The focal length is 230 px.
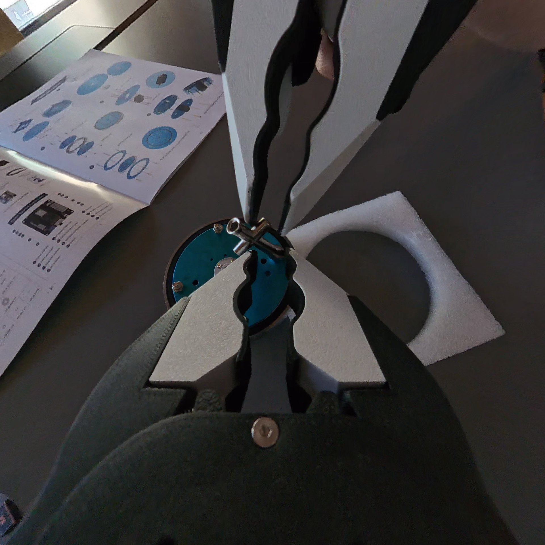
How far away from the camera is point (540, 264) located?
0.166 metres

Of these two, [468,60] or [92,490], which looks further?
[468,60]

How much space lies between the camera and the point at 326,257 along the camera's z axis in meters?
0.182

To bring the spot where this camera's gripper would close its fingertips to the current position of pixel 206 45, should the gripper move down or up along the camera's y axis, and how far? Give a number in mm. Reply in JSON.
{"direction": "up", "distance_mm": 316}

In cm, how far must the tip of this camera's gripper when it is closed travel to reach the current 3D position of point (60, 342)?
17.5

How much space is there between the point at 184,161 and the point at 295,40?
18.4 centimetres

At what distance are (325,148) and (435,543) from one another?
0.111 m

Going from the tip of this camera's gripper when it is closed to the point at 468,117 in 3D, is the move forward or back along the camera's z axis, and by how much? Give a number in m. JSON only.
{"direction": "forward", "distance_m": 0.078}

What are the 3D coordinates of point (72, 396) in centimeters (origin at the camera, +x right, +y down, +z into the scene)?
(-13.7, 8.5, 15.7)

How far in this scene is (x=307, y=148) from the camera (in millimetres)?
101

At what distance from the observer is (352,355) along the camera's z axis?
2.78 inches

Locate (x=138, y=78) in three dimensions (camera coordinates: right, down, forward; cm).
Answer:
(-18.3, -26.6, 31.3)

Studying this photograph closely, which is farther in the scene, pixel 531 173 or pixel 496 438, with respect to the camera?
pixel 531 173

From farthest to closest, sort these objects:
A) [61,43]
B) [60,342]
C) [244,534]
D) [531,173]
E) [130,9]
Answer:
[130,9], [61,43], [531,173], [60,342], [244,534]

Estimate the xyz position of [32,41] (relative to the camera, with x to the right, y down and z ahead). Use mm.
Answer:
(-407, -391, 387)

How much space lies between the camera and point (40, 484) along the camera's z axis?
138 millimetres

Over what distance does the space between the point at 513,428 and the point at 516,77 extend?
34.7 cm

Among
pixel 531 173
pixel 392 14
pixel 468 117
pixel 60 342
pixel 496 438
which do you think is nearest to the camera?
pixel 392 14

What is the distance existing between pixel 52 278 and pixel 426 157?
1.117ft

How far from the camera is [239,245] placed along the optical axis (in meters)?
0.131

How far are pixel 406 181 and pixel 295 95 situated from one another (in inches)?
6.68

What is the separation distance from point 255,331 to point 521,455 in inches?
6.30

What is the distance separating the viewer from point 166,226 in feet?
0.684

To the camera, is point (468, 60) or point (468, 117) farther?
point (468, 60)

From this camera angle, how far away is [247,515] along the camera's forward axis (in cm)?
4.0

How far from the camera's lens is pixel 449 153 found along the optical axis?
21.4cm

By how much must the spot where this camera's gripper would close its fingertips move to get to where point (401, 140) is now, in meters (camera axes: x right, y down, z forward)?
(0.128, -0.116, 0.073)
